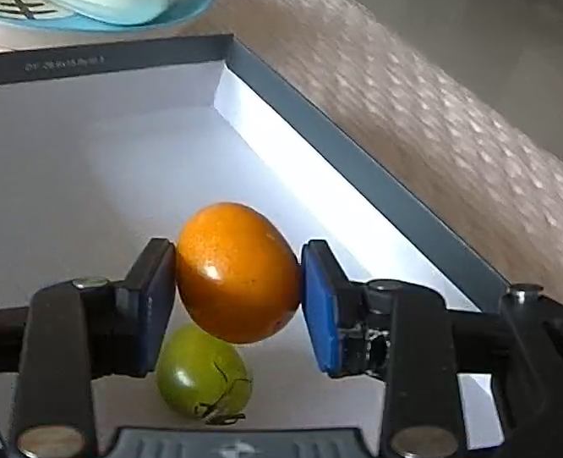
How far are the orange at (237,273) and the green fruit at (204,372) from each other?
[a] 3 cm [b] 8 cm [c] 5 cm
c
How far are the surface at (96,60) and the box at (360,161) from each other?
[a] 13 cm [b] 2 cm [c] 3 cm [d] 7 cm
a
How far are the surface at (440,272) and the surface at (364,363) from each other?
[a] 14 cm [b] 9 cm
a
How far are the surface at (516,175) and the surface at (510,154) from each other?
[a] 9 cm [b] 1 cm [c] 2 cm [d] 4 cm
c
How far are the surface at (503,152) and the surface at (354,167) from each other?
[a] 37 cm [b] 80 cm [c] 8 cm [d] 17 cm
d
